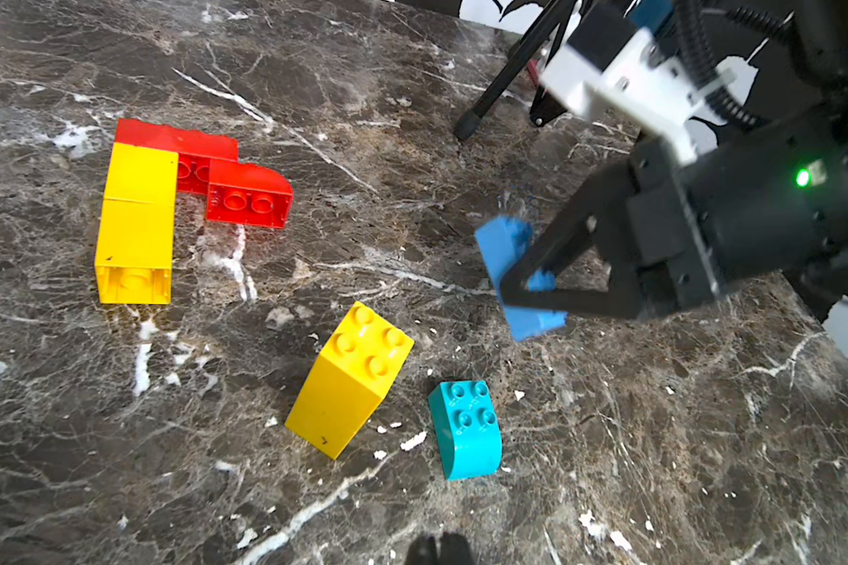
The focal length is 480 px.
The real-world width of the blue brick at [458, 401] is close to 3.4 cm.
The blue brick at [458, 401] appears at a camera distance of 27.5 cm.
